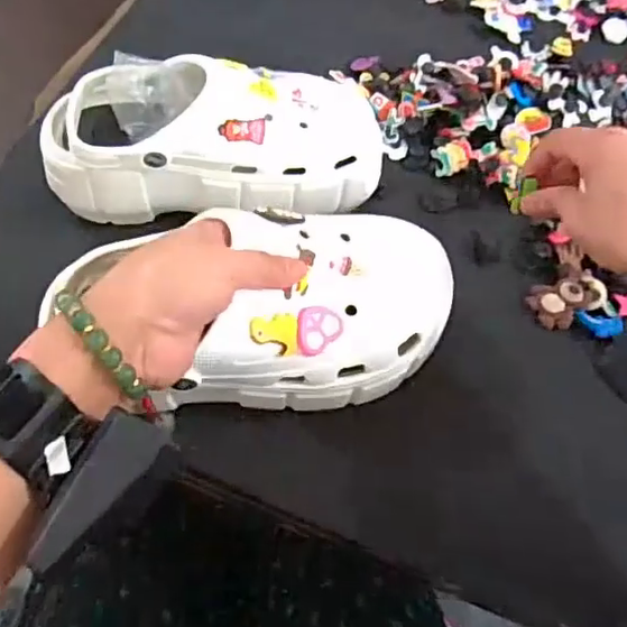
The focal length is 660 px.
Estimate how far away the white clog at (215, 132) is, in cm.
48.9
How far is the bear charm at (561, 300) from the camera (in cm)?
46.1
